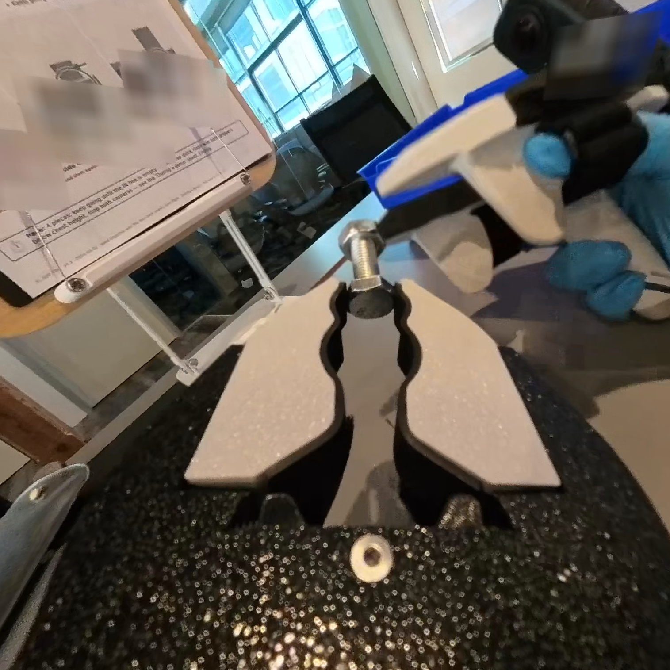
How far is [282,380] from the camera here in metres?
0.086

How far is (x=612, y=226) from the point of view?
151 millimetres

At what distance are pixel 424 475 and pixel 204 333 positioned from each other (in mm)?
3529

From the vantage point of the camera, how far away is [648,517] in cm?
5.6

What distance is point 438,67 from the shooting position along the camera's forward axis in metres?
3.589

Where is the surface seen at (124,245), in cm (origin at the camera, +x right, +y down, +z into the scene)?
(-18.4, -8.2, 33.2)

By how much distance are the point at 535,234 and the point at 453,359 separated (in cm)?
7.1

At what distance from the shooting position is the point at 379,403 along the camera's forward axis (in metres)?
0.244

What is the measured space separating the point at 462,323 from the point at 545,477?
1.87 inches

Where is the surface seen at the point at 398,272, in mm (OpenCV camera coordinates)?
(73, -72, 388)

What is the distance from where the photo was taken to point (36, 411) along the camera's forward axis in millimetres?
2048

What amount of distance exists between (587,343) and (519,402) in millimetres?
148

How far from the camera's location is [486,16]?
3.081 metres

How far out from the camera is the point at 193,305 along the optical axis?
3.904 metres

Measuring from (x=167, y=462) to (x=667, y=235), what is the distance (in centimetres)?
20.6

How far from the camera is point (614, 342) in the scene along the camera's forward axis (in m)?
0.177

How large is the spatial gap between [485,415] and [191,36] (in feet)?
1.611

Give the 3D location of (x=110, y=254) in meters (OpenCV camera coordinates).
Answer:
(-0.191, -0.071, 0.323)
